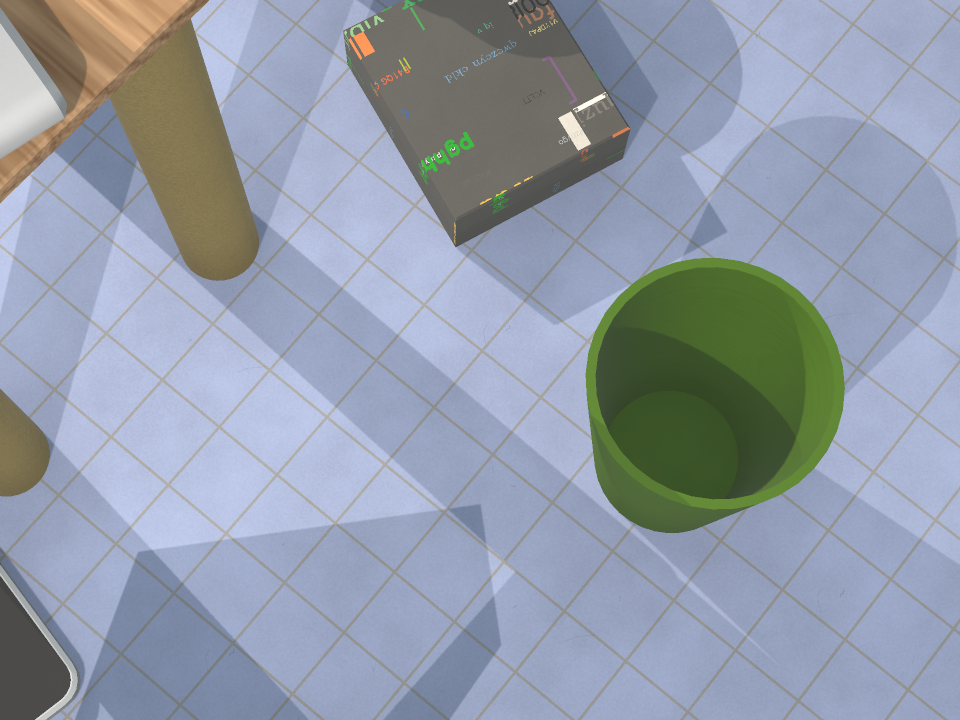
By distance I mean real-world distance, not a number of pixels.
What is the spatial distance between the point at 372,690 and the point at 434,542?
56 millimetres

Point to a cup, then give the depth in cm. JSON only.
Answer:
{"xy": [709, 393], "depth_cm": 63.4}

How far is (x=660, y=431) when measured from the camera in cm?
63.8

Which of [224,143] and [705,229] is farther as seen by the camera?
[705,229]

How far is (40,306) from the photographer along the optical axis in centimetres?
65.0

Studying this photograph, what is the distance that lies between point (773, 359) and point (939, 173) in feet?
0.462

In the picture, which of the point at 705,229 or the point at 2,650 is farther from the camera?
the point at 705,229

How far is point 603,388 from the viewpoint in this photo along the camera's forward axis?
577 millimetres

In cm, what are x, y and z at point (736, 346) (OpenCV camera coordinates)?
(8.5, -0.4, 58.9)

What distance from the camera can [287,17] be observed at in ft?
2.236

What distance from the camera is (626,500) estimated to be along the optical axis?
1.921 feet

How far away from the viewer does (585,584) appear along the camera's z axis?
0.627 meters

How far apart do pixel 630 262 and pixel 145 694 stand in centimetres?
23.3

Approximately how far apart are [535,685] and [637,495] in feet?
0.330

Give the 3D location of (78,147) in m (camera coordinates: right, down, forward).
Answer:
(-0.151, -0.080, 0.666)

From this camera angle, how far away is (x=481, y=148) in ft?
2.086

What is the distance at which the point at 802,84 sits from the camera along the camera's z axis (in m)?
0.678
